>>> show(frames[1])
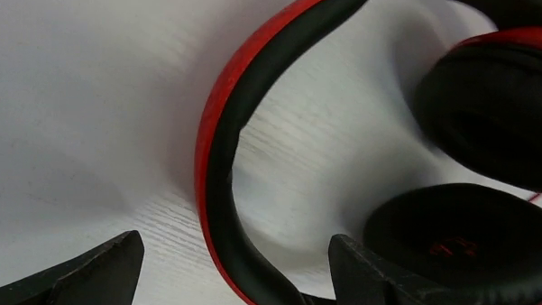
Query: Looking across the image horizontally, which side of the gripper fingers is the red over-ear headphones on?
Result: right
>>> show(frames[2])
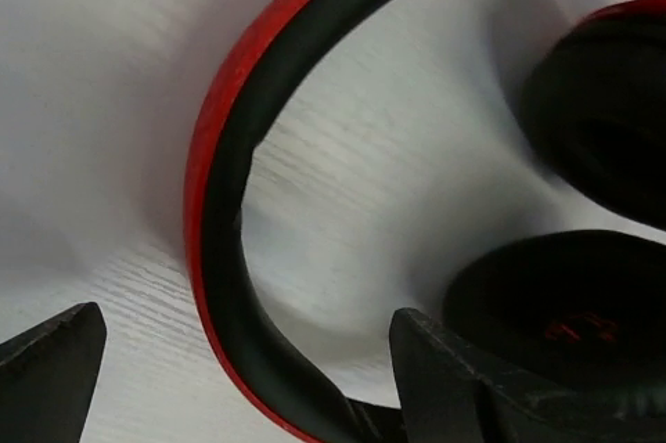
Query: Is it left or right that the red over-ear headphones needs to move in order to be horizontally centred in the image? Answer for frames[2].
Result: left
